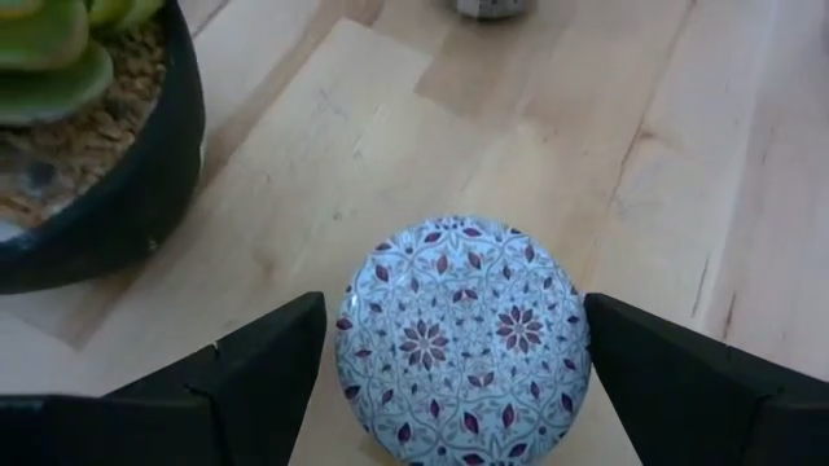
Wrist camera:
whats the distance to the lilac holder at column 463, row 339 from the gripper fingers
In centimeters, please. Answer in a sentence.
The straight-line distance between the gripper tips and the lilac holder at column 463, row 339 is 1.0 centimeters.
